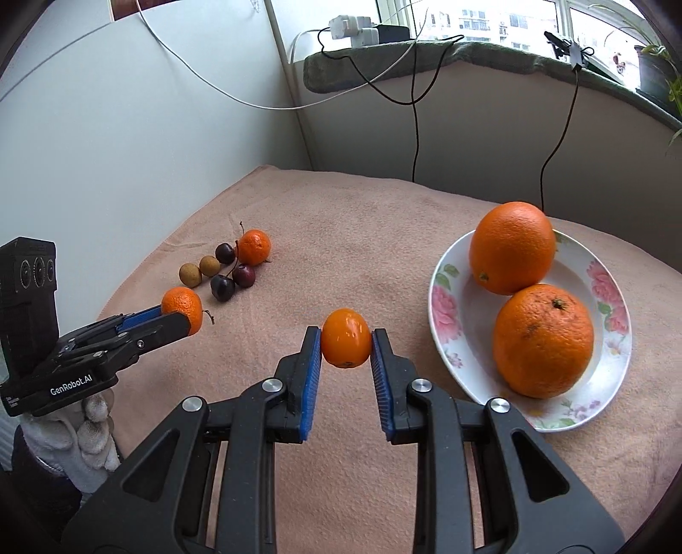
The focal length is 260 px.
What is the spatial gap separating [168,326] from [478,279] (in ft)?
0.70

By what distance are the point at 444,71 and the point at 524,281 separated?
1.121ft

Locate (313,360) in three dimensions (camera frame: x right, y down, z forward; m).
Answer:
(-0.011, 0.034, 0.094)

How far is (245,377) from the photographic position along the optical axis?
0.602ft

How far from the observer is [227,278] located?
0.25m

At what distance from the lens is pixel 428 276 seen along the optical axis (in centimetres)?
22.0

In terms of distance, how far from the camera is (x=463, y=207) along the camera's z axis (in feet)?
0.91

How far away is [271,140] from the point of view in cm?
47.1

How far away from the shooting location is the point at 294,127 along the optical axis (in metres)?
0.51

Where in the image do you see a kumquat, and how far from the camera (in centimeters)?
(345, 337), 11.0 centimeters

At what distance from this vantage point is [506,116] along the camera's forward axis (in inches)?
11.27

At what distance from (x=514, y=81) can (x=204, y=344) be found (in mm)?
506

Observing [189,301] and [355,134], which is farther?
[355,134]

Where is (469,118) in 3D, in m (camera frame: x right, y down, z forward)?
(0.195, -0.233, 0.323)

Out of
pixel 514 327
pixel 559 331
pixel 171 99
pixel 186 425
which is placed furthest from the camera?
pixel 171 99

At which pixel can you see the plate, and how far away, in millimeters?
(443,298), 174 millimeters

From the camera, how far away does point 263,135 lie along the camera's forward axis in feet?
1.48

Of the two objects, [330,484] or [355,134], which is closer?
[330,484]
